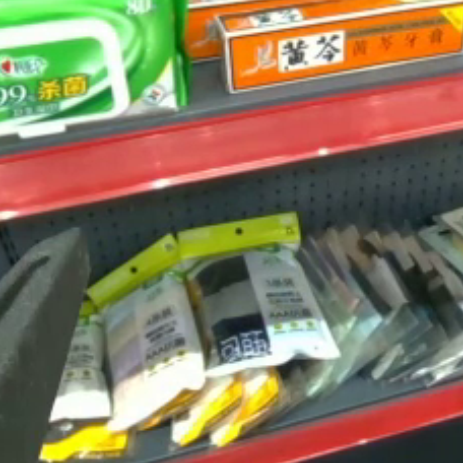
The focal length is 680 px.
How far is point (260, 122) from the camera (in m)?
0.46
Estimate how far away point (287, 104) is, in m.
0.46
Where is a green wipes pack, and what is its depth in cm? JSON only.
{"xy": [21, 43], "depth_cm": 37.5}
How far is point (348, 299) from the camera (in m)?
0.80
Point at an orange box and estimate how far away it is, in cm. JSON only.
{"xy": [293, 43], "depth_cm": 45.9}
